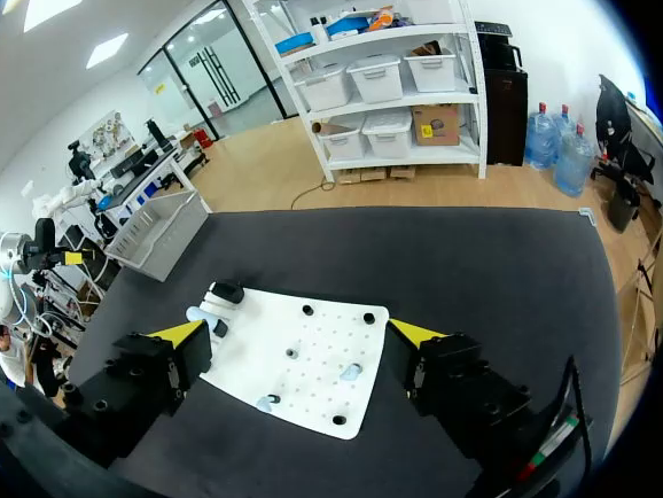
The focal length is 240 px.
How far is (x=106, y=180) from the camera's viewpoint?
4.832ft

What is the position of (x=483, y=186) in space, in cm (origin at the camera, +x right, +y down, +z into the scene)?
(100.5, -39.0, 132.5)

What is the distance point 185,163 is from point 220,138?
1174 mm

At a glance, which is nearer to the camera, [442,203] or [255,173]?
[442,203]

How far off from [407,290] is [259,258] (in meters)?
0.249

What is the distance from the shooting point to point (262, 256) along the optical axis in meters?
0.408

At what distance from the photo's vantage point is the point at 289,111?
3.279 metres

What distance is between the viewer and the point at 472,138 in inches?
56.44

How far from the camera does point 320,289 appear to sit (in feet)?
1.082

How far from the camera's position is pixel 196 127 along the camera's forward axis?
148.45 inches

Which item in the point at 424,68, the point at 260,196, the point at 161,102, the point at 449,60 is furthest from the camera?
the point at 161,102

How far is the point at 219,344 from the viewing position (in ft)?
0.999

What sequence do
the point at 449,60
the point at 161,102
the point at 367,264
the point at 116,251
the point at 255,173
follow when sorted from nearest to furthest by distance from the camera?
the point at 367,264 < the point at 116,251 < the point at 449,60 < the point at 255,173 < the point at 161,102

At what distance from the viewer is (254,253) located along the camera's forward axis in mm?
420

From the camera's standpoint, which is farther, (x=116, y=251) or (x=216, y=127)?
(x=216, y=127)

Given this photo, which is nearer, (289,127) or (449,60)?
(449,60)

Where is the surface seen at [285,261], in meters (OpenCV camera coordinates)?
(-0.074, 0.019, 0.384)

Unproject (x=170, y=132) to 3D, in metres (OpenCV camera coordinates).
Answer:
(-3.242, -2.391, 3.737)

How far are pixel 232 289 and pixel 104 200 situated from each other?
7.314ft

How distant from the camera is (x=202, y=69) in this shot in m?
2.753

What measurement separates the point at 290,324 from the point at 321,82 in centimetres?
137.0

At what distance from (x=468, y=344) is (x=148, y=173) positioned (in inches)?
81.49

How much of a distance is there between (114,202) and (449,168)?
8.620 feet
